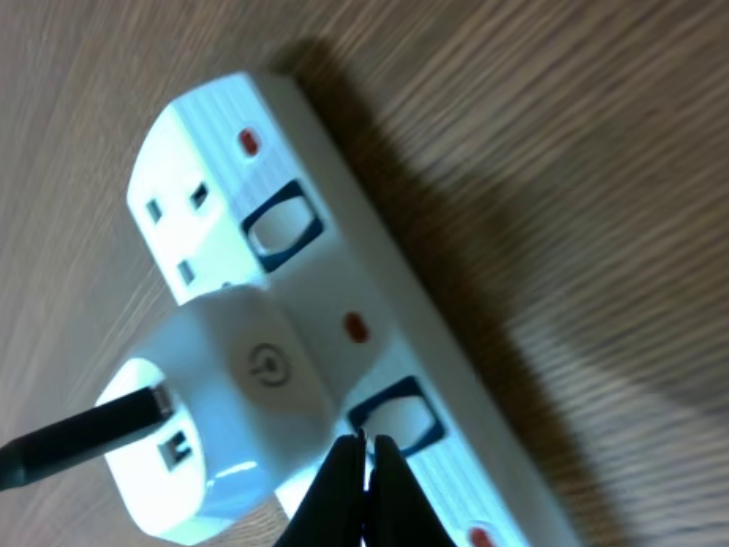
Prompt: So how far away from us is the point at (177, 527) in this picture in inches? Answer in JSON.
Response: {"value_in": 4.5}

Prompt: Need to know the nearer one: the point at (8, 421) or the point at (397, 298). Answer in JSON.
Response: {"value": "point at (397, 298)"}

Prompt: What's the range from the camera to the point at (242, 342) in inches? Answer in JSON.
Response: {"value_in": 4.1}

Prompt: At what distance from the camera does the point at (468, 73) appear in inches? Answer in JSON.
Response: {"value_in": 4.4}

